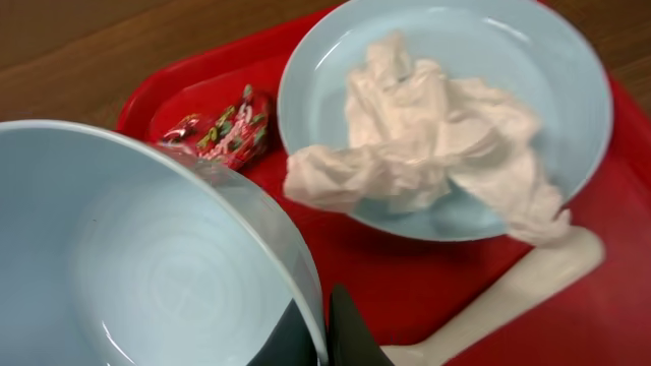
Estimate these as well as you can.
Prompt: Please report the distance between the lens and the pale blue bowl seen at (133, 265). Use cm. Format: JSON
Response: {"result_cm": 11.8}

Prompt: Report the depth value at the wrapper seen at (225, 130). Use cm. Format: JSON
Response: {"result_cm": 22.0}

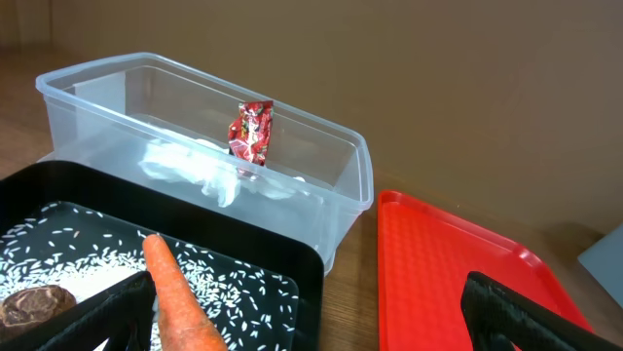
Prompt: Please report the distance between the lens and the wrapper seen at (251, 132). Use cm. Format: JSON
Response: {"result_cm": 41.1}

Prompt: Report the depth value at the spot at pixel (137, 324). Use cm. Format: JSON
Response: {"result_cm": 8.5}

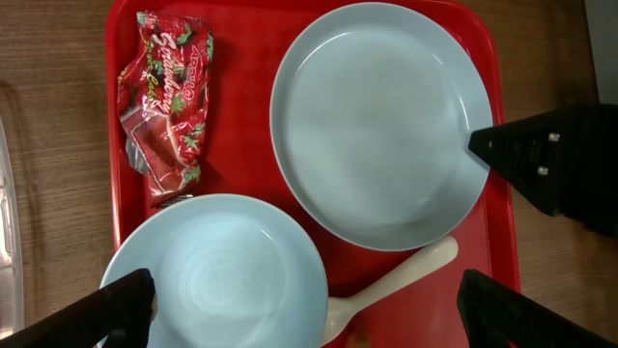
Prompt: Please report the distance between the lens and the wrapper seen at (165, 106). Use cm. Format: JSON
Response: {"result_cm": 19.8}

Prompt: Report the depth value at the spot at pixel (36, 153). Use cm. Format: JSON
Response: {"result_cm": 18.8}

